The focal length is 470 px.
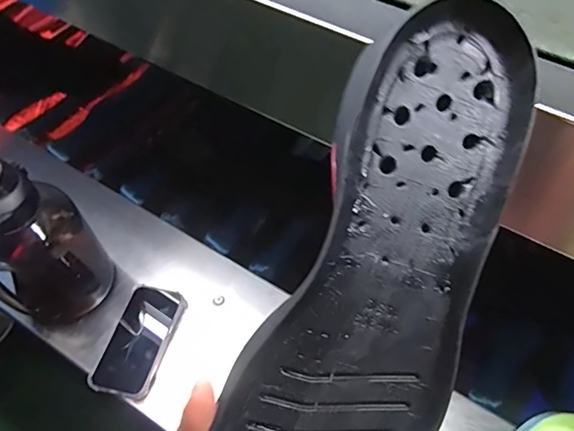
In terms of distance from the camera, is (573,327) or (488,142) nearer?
(488,142)

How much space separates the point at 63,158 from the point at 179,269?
1.344 feet

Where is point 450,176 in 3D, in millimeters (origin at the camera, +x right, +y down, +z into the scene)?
(83, -19, 236)

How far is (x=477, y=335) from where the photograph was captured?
0.644 metres

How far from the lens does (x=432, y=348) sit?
238 mm

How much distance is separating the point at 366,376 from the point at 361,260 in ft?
0.209

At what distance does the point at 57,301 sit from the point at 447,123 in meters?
0.589

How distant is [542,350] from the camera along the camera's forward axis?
61.4cm

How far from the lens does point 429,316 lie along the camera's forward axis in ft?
0.778

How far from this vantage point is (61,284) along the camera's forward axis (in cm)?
65.4

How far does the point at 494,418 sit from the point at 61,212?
0.600 metres

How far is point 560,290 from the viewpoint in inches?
24.31

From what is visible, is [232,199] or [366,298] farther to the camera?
[232,199]

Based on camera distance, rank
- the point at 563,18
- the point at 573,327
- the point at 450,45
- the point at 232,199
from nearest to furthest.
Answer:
the point at 450,45 → the point at 563,18 → the point at 573,327 → the point at 232,199

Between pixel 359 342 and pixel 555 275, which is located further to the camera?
pixel 555 275

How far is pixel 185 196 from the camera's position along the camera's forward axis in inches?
32.46

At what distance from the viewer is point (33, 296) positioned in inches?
25.20

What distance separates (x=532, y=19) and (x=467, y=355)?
470mm

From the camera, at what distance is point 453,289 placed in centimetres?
23.5

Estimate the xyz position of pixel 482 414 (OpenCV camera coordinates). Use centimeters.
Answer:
(24.4, 24.7, 54.0)

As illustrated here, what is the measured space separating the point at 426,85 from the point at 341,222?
0.080 m

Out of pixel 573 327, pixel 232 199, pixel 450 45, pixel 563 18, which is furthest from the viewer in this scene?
pixel 232 199

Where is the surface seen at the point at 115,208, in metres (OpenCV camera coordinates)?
(-0.269, -0.007, 0.778)
